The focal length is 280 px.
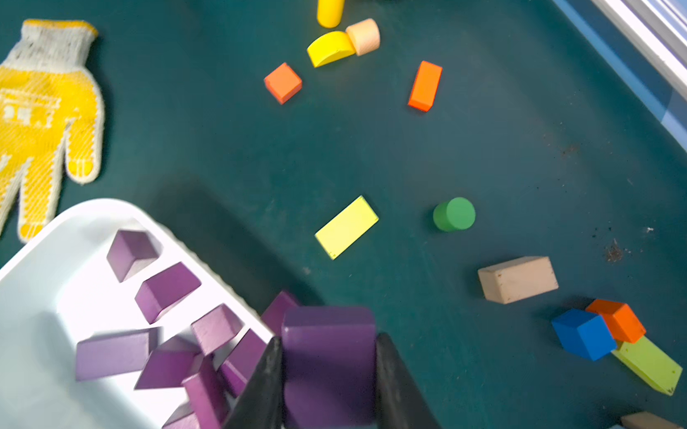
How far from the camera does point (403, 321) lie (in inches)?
11.62

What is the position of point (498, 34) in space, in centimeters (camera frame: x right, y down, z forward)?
(20.1, -22.0, 37.0)

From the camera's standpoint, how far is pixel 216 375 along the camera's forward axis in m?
0.242

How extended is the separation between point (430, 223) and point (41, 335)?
1.270ft

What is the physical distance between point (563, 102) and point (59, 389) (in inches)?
23.63

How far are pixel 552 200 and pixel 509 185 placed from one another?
5.2 centimetres

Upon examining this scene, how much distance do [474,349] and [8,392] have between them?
0.400 meters

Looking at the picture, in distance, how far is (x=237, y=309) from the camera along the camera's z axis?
0.696 feet

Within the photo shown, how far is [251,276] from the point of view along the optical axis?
0.278m

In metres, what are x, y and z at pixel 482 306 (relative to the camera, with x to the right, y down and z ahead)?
(0.144, 0.089, 0.310)

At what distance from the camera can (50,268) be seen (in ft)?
0.733

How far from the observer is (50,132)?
25.9cm

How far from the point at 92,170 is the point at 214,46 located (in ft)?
0.600

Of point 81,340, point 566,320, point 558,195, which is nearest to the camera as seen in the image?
point 81,340

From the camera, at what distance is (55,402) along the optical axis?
0.218 meters

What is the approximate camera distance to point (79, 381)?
0.778 feet

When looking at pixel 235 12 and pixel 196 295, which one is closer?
pixel 196 295

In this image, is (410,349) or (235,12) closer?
(410,349)

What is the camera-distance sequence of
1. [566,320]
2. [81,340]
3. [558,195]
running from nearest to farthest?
1. [81,340]
2. [566,320]
3. [558,195]

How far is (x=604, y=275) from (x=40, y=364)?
563mm

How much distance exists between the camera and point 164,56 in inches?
11.68

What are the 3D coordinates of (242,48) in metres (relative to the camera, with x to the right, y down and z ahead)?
(-0.121, -0.185, 0.313)

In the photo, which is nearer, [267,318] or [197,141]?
[267,318]
